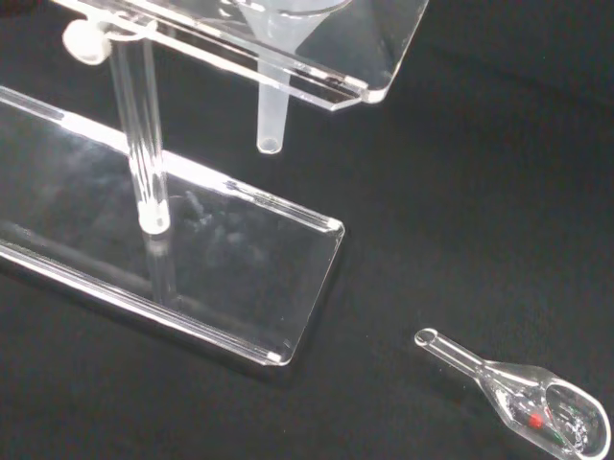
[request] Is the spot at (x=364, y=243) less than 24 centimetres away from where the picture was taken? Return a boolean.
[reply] false
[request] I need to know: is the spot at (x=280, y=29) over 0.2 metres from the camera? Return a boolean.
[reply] false
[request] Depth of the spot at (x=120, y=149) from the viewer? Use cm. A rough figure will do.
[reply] Maybe 36 centimetres.
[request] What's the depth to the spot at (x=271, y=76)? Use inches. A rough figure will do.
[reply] It's about 6 inches away.
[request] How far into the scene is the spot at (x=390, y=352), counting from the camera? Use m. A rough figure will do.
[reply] Estimated at 0.32 metres.
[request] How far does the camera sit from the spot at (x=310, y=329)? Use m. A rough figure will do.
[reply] Estimated at 0.32 metres.
